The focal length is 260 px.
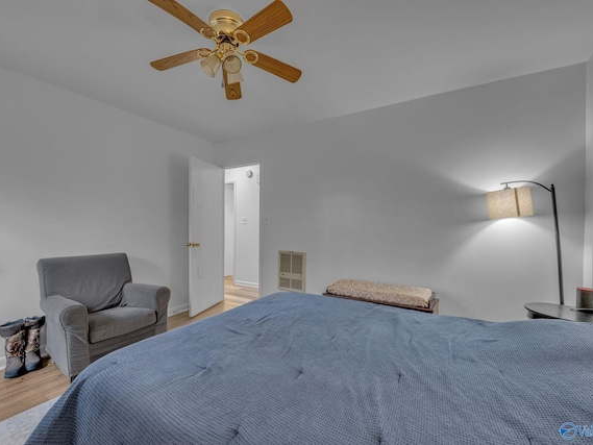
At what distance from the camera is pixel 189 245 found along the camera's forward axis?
3452 mm

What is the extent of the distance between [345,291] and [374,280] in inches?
20.4

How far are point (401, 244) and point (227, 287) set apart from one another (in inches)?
139

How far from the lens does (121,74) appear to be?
2277 mm

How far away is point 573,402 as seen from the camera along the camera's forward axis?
0.70 meters

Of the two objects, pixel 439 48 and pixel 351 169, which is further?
pixel 351 169

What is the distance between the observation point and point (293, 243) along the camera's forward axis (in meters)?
3.49

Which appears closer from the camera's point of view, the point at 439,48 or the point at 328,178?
the point at 439,48

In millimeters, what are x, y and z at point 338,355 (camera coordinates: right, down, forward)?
(164, 530, 1052)

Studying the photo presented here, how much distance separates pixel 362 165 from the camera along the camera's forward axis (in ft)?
10.1

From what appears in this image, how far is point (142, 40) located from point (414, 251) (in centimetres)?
299

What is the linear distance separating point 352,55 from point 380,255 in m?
1.96

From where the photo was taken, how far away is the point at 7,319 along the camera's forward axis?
2.19m

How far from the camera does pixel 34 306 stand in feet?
7.66

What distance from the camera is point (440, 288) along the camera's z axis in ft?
8.74

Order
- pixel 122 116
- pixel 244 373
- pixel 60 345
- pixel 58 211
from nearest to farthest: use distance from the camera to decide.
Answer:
pixel 244 373 → pixel 60 345 → pixel 58 211 → pixel 122 116

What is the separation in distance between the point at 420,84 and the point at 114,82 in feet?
9.39

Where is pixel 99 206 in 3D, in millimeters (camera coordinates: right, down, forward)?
(-2145, -169, 2806)

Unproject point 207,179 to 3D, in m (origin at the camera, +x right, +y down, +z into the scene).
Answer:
(-1.29, -0.62, 3.77)

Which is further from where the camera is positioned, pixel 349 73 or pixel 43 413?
pixel 349 73

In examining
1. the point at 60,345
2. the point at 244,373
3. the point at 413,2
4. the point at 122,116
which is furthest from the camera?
the point at 122,116

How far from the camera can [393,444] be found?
614 millimetres

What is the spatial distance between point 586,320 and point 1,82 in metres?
4.70
